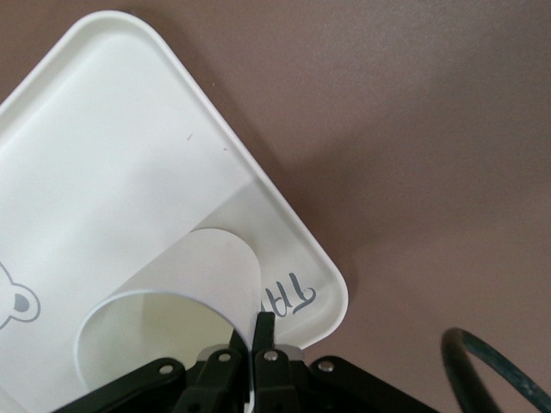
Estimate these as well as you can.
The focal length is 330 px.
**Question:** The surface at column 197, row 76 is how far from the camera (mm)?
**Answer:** about 181 mm

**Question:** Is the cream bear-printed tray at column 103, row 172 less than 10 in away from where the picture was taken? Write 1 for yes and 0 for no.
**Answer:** 1

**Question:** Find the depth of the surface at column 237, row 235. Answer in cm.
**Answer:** about 20.2 cm

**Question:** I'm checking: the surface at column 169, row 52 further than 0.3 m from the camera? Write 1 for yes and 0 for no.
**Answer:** 0

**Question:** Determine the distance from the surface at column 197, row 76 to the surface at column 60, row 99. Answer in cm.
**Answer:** about 8.1 cm

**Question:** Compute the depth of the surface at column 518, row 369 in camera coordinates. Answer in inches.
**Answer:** about 8.3 in

